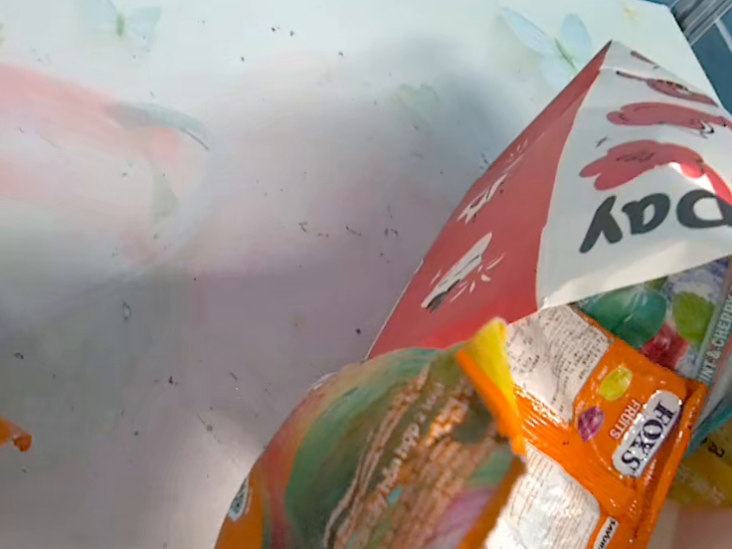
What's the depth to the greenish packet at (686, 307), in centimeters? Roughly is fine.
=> I'd say 31 cm.
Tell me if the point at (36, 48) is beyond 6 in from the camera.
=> Yes
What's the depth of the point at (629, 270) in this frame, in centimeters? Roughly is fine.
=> The depth is 18 cm.
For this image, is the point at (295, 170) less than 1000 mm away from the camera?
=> Yes
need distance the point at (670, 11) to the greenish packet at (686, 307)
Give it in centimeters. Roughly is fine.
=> I get 53 cm.
